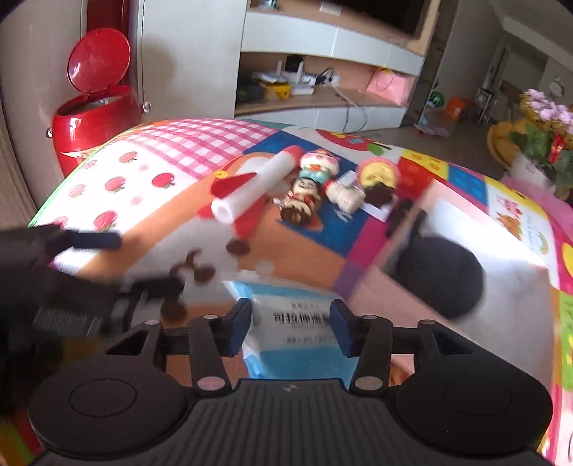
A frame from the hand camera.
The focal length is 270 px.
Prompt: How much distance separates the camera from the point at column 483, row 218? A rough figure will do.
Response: 25 centimeters

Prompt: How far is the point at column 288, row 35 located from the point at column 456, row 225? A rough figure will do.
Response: 120 centimeters

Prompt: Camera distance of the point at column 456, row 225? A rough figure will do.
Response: 28 centimeters

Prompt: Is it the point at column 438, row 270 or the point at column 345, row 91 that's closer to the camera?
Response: The point at column 438, row 270

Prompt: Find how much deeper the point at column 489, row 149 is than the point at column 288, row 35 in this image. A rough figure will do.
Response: 42 centimeters

